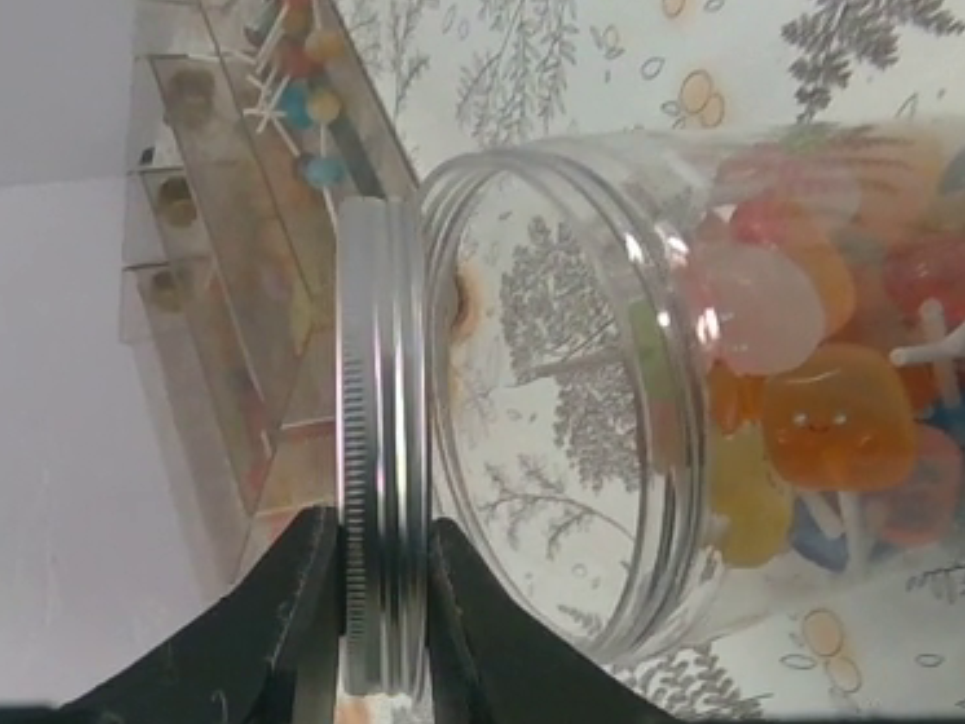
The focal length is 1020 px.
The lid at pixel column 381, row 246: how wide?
11 millimeters

